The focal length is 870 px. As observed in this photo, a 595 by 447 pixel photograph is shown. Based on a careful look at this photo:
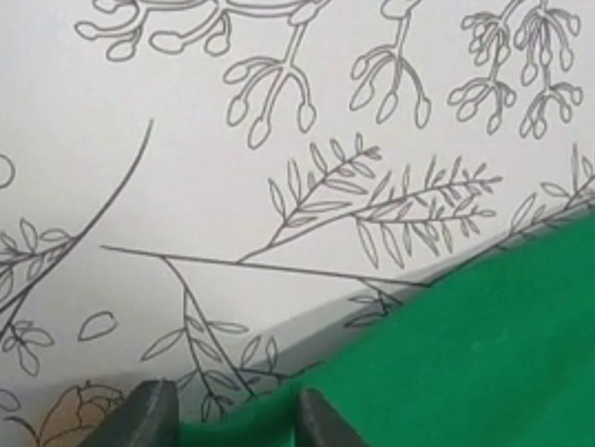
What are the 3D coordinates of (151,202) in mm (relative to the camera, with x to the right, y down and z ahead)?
(-24, -3, 145)

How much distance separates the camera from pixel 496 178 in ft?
0.569

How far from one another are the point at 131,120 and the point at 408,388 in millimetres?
74

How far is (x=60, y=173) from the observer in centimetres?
13.8

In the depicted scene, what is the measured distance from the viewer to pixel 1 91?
0.132 m

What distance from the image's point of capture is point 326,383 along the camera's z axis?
16.1cm

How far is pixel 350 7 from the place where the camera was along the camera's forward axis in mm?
156

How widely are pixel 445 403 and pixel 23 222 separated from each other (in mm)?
90

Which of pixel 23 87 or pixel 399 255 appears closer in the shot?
pixel 23 87

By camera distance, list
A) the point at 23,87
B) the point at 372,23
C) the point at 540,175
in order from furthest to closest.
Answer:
the point at 540,175 > the point at 372,23 > the point at 23,87

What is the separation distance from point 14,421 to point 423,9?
10.2 centimetres

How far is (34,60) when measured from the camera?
13.4 centimetres

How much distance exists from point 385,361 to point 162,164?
0.189 ft

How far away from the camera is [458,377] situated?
17.3 cm

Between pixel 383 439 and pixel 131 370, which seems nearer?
pixel 131 370

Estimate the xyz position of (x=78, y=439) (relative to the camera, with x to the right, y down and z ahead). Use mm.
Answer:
(-38, 37, 144)

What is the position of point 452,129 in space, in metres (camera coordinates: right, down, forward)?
(0.029, -0.017, 0.168)

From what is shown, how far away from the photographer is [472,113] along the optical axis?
0.169 m

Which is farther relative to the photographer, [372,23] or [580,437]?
[580,437]

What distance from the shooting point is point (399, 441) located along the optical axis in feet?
0.557

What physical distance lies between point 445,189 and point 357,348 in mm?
35

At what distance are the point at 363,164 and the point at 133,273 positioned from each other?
0.153ft

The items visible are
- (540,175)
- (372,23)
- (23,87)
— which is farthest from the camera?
(540,175)
